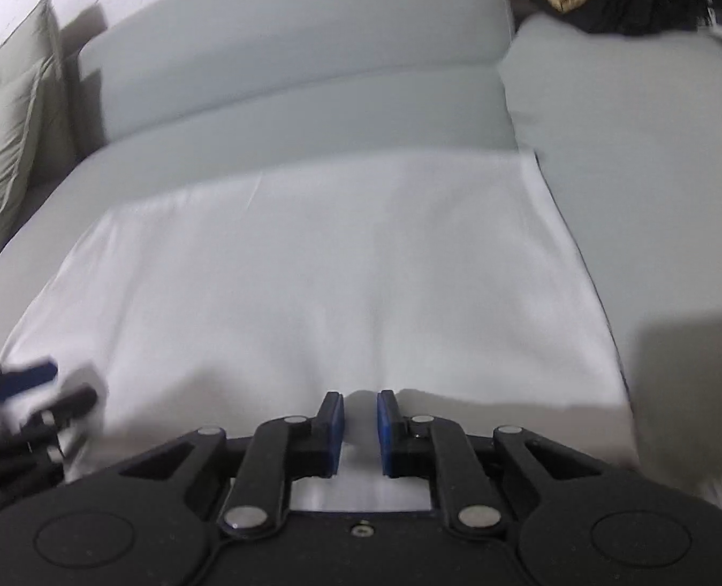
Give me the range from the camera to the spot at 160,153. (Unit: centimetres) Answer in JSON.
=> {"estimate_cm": 51.2}
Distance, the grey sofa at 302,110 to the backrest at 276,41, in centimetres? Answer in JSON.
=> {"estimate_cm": 16.8}
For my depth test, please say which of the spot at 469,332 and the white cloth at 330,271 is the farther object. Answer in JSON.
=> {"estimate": "white cloth at 330,271"}
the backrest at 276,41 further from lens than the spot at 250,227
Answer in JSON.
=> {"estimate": true}
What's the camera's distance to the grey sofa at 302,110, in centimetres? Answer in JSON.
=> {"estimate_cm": 47.0}
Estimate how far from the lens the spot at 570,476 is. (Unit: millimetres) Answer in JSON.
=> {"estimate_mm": 69}
